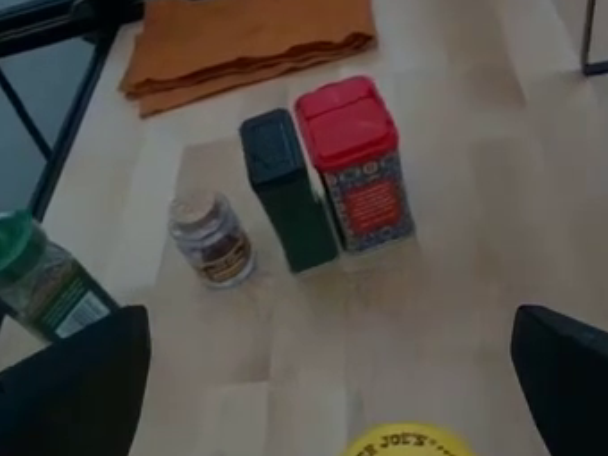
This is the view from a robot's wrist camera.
The surface at 67,419 closer than the surface at 127,93? Yes
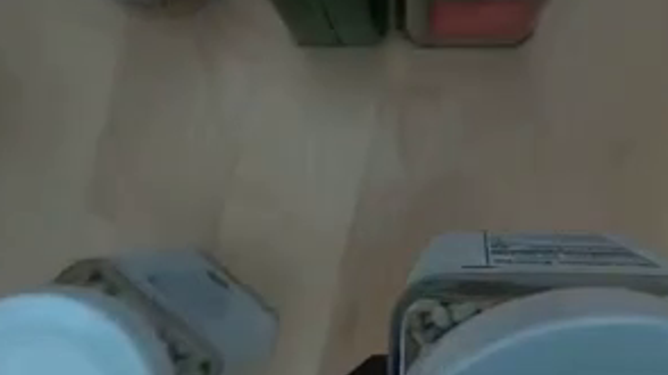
The surface at 71,167 closer than the surface at 92,373? No
